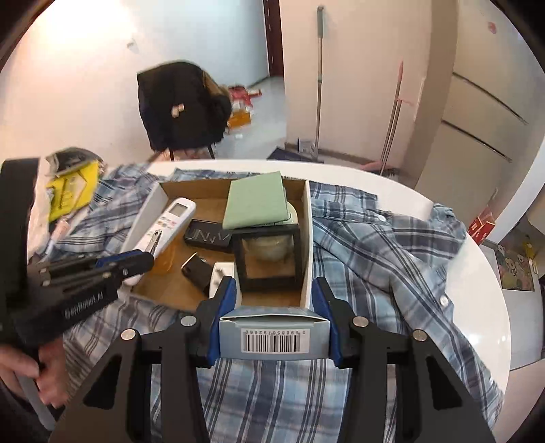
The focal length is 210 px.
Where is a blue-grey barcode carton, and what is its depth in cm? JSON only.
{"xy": [274, 336], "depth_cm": 7.5}
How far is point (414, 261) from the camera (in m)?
0.21
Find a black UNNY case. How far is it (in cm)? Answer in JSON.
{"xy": [208, 239], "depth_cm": 25.9}
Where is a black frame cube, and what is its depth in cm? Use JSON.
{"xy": [269, 261], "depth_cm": 24.9}
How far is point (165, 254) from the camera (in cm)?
24.5
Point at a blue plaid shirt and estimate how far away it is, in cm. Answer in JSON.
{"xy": [392, 259], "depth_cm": 21.2}
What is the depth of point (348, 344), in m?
0.06
